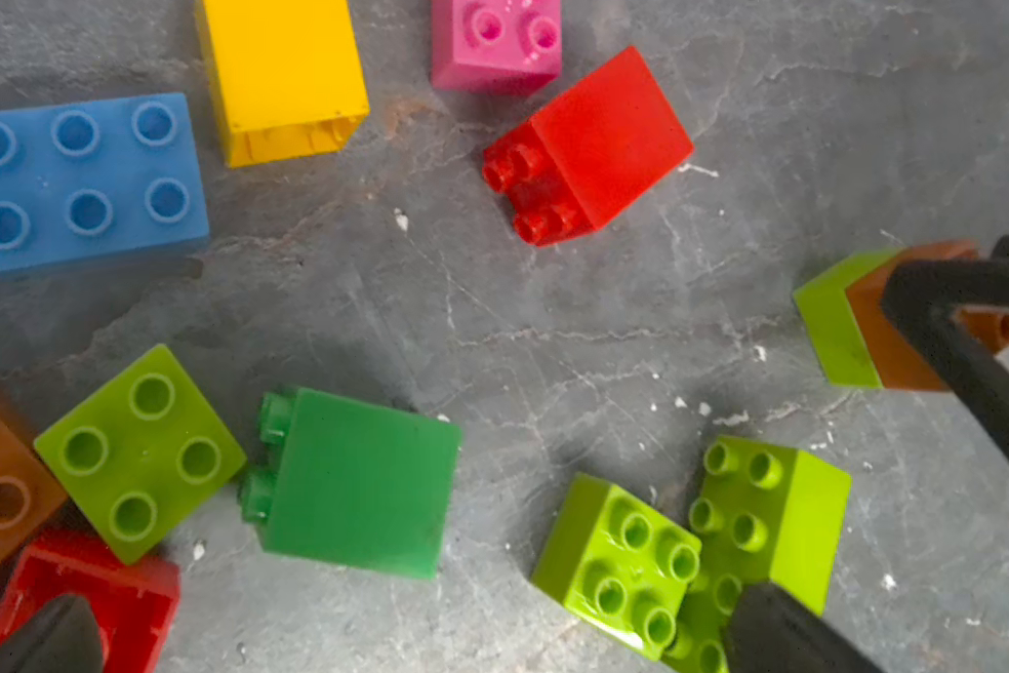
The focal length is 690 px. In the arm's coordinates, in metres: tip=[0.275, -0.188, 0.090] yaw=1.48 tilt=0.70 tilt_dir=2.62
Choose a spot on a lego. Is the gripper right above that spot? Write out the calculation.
Lego: at (347, 500)
Going straight down, the gripper lands at: (324, 542)
Offset right in the picture ~ 0.004 m
Offset up in the picture ~ 0.007 m
Picture right, in the arm's axes = (cos(yaw), sin(yaw)) = (cos(1.48), sin(1.48)) = (0.091, 0.996)
Picture up, in the arm's axes = (-sin(yaw), cos(yaw)) = (-0.996, 0.091)
Move = offset right * picture right + offset up * picture up = 0.004 * (0.091, 0.996) + 0.007 * (-0.996, 0.091) = (-0.007, 0.005) m
Target = tip + move = (0.275, -0.188) + (-0.007, 0.005) = (0.268, -0.183) m
Distance to move = sqrt((-0.007)**2 + 0.005**2) = 0.009 m
Lined up (within 0.02 m)? 0.009 < 0.02, so yes
